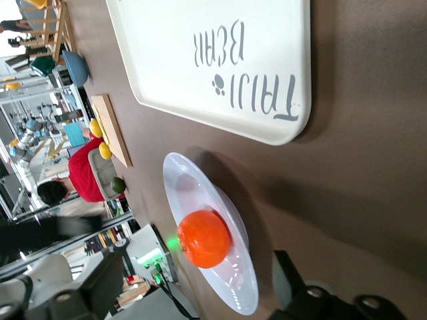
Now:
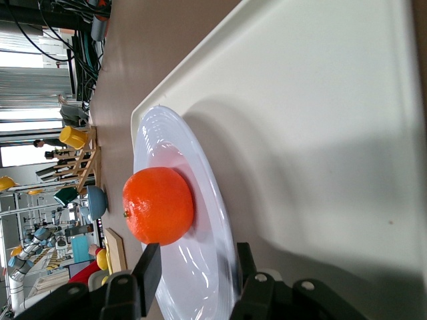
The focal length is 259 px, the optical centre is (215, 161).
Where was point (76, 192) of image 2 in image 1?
[53, 61]
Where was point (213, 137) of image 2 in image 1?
out of view
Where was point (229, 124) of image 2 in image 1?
out of view
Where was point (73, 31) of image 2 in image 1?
out of view
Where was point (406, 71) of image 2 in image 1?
out of view
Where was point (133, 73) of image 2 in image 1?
out of view
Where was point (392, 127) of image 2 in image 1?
out of view
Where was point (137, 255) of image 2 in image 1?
[123, 99]
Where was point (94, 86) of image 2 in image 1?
out of view
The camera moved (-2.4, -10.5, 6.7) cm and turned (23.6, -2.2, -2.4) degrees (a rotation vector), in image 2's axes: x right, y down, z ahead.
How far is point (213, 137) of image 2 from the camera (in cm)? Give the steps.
In image 1: out of view, so can't triangulate
Estimated depth: about 20.9 cm
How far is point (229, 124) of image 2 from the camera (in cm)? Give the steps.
In image 1: out of view, so can't triangulate
Estimated depth: about 18.6 cm
